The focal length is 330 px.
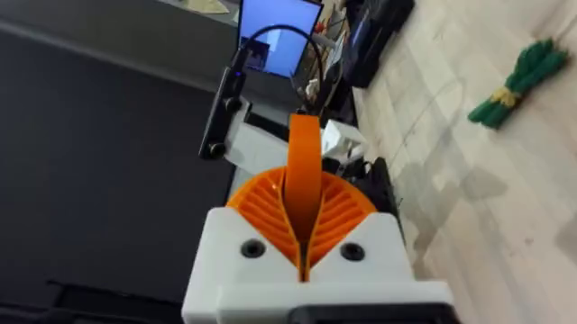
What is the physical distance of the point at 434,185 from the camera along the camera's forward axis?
445 mm

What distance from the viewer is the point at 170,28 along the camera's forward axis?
9.768ft

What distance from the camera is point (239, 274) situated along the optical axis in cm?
12.6

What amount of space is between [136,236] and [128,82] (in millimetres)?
1538

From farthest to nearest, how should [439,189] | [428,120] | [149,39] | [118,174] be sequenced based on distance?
[149,39], [118,174], [428,120], [439,189]

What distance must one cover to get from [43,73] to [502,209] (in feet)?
10.80

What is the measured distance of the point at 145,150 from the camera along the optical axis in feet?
8.11

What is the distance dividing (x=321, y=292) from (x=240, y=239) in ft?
0.15

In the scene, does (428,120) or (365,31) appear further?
(365,31)

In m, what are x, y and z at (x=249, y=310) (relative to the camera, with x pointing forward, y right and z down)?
(0.103, -0.013, 0.048)

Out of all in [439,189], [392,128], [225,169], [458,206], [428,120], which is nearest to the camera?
[458,206]

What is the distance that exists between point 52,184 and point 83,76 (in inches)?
44.54

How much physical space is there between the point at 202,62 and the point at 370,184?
2896 millimetres

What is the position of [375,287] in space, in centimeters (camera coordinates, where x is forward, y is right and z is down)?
(11.5, 2.9, 4.6)

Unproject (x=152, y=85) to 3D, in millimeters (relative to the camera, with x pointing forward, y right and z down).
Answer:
(2984, -1260, -644)

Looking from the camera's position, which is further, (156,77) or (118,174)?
(156,77)

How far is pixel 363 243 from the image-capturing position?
14.1 centimetres

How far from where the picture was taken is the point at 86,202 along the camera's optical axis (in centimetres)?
204.7

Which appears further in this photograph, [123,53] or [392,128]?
[123,53]

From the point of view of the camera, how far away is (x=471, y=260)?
1.145 feet

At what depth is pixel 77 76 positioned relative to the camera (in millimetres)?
2747

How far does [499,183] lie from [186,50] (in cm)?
316.2

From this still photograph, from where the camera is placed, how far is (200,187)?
2427mm
